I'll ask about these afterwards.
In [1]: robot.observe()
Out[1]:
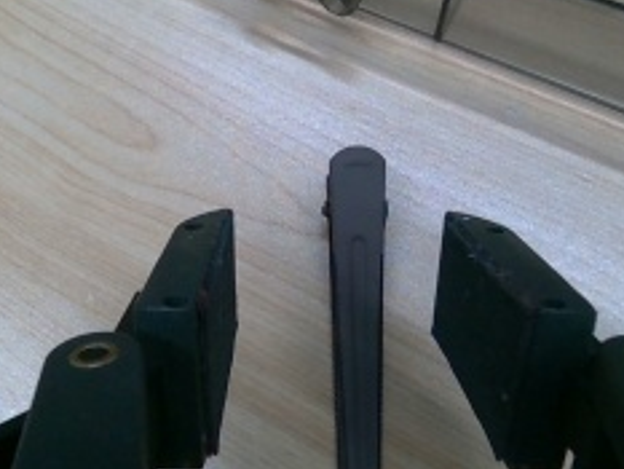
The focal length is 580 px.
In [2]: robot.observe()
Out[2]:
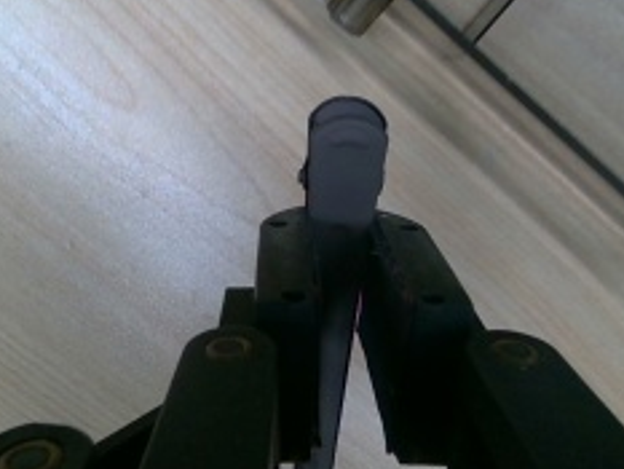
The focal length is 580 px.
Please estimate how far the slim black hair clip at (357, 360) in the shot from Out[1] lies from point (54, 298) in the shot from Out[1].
About 7.1 centimeters, straight-line.
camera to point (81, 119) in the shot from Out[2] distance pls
Roughly 14.2 centimeters from the viewpoint.
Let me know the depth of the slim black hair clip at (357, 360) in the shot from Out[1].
It's about 12.0 centimeters away.
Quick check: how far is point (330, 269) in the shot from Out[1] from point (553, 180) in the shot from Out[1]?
5.6 centimeters or so.
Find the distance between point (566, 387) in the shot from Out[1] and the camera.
Looks like 7.4 centimeters.
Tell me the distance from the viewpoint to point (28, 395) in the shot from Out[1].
12.5 centimeters, roughly.
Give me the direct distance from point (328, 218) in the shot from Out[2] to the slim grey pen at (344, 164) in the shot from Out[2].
My estimate is 0.9 centimeters.
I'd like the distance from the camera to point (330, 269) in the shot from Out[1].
That's 12.9 centimeters.
